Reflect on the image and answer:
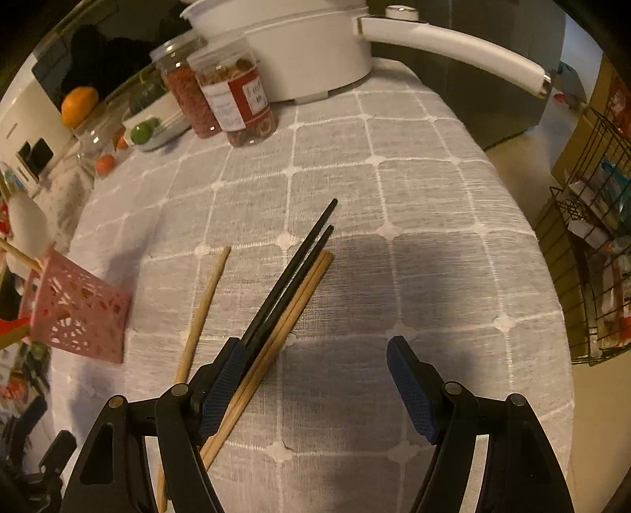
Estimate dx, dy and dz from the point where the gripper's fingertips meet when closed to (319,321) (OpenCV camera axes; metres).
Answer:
(0.000, -0.010, 0.015)

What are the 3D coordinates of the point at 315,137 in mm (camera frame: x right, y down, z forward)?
(-2, -135, 207)

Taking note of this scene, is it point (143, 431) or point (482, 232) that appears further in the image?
point (482, 232)

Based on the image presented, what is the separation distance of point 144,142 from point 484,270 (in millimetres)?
371

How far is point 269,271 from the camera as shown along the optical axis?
0.163 metres

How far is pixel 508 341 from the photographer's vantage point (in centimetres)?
11.4

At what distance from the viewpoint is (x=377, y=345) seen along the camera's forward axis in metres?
0.132

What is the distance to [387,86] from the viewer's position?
22.9 cm

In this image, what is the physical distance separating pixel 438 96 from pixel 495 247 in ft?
0.720

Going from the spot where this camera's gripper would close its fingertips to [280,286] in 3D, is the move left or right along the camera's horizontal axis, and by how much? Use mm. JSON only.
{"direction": "left", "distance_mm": 25}

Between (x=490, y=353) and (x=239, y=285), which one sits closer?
(x=490, y=353)

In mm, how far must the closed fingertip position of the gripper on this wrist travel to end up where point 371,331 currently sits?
32

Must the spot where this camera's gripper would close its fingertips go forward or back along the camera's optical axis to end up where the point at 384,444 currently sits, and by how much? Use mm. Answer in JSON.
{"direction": "back", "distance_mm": 21}

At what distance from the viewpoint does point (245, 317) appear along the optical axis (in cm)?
15.3

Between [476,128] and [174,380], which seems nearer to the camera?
[174,380]

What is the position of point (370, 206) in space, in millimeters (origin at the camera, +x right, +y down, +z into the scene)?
(38, -51, 168)

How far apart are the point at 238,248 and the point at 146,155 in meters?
0.283

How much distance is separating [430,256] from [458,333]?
0.052 metres

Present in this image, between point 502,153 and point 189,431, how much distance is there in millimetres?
932

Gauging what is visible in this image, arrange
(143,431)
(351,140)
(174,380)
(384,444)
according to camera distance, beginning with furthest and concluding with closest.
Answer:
(351,140), (174,380), (384,444), (143,431)

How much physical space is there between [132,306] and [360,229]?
20.6cm

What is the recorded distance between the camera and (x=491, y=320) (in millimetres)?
122

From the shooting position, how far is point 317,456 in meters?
0.112

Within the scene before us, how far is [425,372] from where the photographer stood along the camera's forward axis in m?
0.080

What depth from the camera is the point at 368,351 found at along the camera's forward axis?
0.432 ft

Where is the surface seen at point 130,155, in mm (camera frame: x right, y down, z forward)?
(-331, -217, 293)

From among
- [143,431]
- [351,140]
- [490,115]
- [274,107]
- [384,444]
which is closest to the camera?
[143,431]
